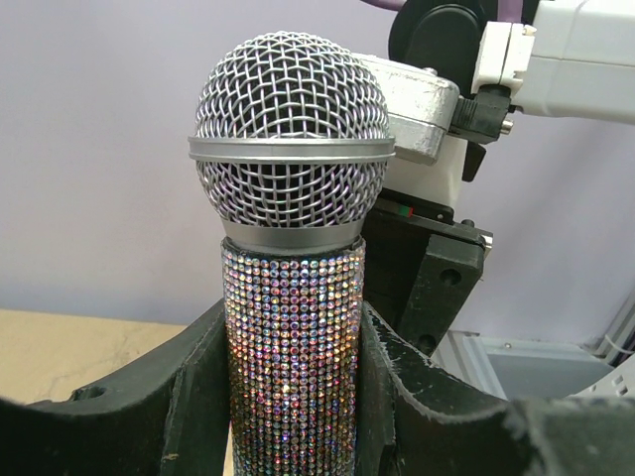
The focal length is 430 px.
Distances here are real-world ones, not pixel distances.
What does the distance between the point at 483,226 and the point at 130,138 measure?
1.494 feet

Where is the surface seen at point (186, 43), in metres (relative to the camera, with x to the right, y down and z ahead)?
(-0.139, -0.205, 0.448)

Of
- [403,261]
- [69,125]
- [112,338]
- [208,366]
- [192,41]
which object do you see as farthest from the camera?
[112,338]

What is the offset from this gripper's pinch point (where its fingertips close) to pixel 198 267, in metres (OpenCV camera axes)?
(-0.156, 0.015, 0.439)

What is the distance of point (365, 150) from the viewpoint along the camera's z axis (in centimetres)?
9.4

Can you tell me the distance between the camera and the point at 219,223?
555 millimetres

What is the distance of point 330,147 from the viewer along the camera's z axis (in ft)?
0.293

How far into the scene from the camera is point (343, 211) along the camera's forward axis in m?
0.099

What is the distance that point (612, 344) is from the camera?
0.642m

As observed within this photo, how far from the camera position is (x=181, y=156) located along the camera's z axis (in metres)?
0.510

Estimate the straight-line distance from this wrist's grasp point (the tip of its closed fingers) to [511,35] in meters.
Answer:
0.146

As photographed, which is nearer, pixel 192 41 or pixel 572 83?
pixel 572 83

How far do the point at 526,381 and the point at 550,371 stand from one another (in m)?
0.052

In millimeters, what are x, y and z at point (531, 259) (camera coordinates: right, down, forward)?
(297, 30, 589)

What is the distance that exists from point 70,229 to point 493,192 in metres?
0.549

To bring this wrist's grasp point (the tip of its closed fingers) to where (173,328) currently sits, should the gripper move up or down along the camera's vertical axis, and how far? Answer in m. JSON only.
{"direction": "down", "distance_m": 0.103}

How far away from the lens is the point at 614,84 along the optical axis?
0.199 metres

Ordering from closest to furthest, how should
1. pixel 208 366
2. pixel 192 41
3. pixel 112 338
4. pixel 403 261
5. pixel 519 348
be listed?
pixel 208 366, pixel 403 261, pixel 192 41, pixel 112 338, pixel 519 348

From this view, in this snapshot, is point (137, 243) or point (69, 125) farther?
point (137, 243)

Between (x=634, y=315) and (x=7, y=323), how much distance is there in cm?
88.0

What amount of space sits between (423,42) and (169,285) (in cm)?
50.7

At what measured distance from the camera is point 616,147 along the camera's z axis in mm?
506

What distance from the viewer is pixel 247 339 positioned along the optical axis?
0.344 ft

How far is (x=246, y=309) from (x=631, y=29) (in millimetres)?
210

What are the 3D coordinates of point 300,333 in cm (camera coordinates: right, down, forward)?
(-0.4, 2.3, 10.1)

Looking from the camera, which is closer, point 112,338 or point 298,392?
point 298,392

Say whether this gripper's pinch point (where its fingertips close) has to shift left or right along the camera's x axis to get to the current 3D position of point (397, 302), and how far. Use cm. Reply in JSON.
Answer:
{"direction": "right", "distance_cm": 4.5}
